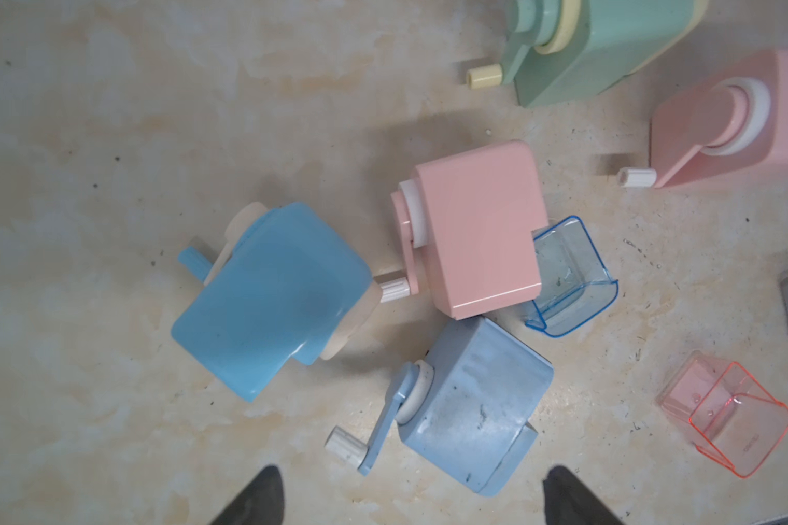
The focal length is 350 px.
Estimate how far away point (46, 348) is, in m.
0.193
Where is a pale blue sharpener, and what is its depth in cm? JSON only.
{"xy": [266, 314], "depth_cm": 15.5}
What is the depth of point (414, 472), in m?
0.227
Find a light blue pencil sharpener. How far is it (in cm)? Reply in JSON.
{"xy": [463, 398], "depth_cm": 17.2}
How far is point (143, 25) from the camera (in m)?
0.191
